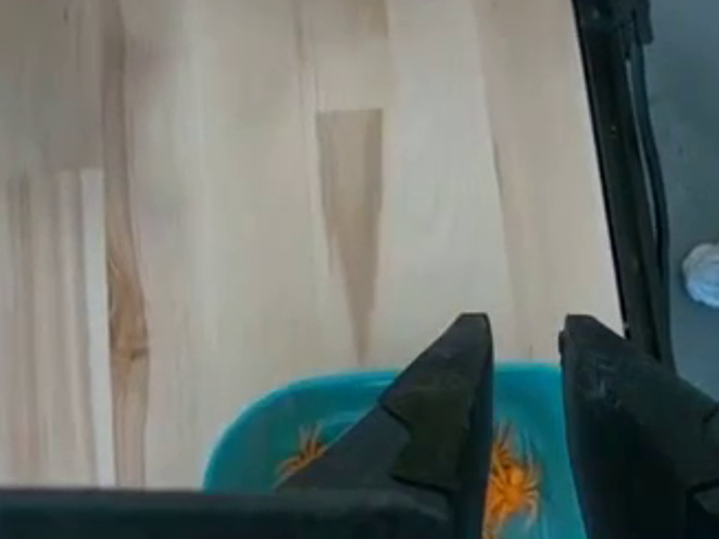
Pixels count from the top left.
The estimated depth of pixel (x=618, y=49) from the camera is 34.0 cm.
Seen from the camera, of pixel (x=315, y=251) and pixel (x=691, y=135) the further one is pixel (x=691, y=135).
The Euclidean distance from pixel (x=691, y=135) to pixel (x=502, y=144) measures 100.7 cm.
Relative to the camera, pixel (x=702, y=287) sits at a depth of 112.1 cm.
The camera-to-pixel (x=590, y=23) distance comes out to 34.0 cm.
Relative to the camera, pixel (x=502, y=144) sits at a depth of 33.5 cm.
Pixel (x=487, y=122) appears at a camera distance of 33.6 cm.
